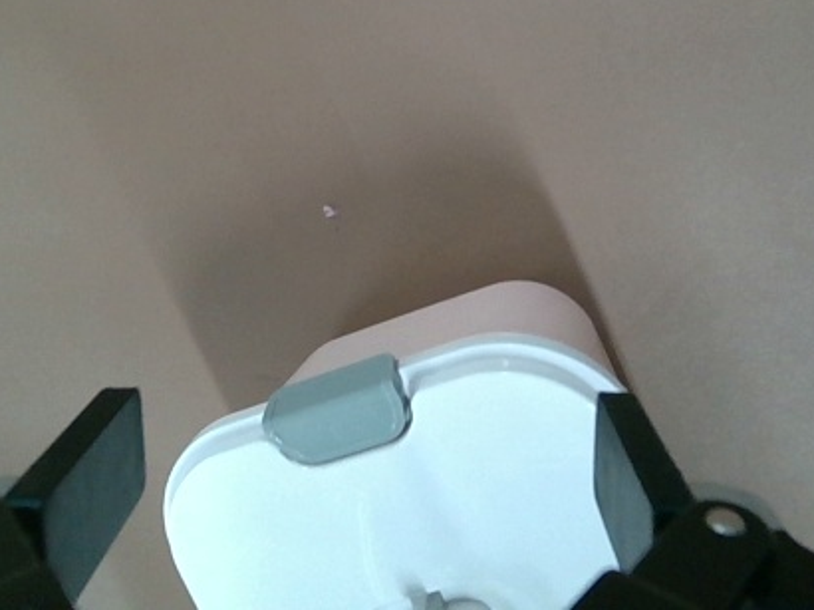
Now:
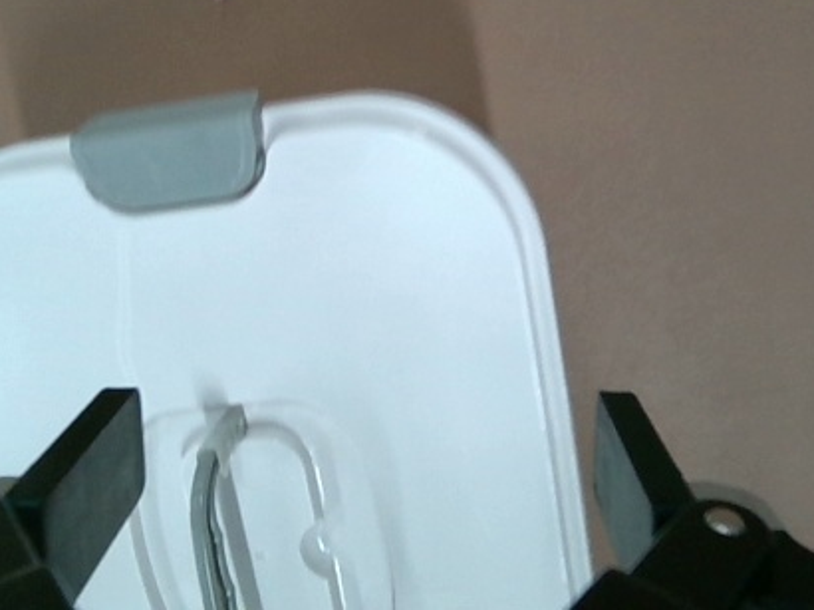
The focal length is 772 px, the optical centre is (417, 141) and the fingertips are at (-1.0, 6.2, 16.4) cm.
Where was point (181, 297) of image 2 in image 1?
[373, 517]
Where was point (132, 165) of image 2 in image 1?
[314, 433]
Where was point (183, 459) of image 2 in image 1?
out of view
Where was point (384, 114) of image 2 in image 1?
[486, 352]
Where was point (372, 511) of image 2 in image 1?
out of view
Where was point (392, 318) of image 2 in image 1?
[536, 505]
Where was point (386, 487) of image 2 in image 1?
out of view
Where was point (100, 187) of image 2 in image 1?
[294, 452]
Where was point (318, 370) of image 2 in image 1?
[491, 554]
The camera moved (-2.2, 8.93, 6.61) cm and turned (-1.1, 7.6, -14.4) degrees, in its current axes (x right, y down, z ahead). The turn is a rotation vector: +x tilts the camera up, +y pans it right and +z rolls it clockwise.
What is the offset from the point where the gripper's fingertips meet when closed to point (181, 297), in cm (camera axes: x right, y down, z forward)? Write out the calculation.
Same point in image 1: (373, 517)
Lens distortion: small
Corrected for the turn = (373, 517) rotated by (1.1, -7.6, 14.4) degrees = (178, 472)
Shift in y = 472 - 297 = 175 px
Pixels from centre = 472 - 141 = 331 px
Depth = (focal length * move down - pixels from centre * move ahead) / shift = (772 * 8.93 - 331 * 6.61) / 175 = (6893.96 - 2187.91) / 175 = 4706.05 / 175 = 26.9 cm
Right of the camera = (x - centre x) * depth / focal length = (181 - 417) * 26.9 / 772 = -8.2 cm
Down from the camera = (y - centre y) * depth / focal length = (297 - 141) * 26.9 / 772 = 5.4 cm
From the fingertips = (right, down, depth) - fingertips = (-8.2, 5.4, 26.9) - (-1.0, 6.2, 16.4) = (-7.2, -0.8, 10.5) cm
Between the fingers? no
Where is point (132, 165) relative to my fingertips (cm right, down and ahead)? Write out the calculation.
Same point in image 1: (314, 433)
Lens distortion: small
Corrected for the turn = (314, 433) rotated by (1.1, -7.6, 14.4) degrees = (139, 377)
Shift in y = 377 - 165 = 212 px
Pixels from centre = 377 - 141 = 236 px
Depth = (focal length * move down - pixels from centre * move ahead) / shift = (772 * 8.93 - 236 * 6.61) / 212 = (6893.96 - 1559.96) / 212 = 5334 / 212 = 25.2 cm
Right of the camera = (x - centre x) * depth / focal length = (132 - 417) * 25.2 / 772 = -9.3 cm
Down from the camera = (y - centre y) * depth / focal length = (165 - 141) * 25.2 / 772 = 0.8 cm
From the fingertips = (right, down, depth) - fingertips = (-9.3, 0.8, 25.2) - (-1.0, 6.2, 16.4) = (-8.3, -5.4, 8.8) cm
Between the fingers? no
